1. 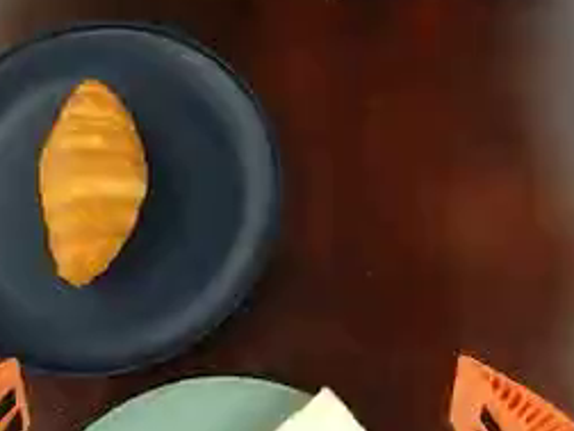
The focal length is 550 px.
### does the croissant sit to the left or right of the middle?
left

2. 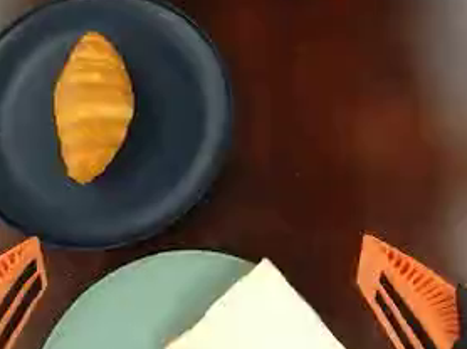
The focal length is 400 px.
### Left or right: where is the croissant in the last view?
left

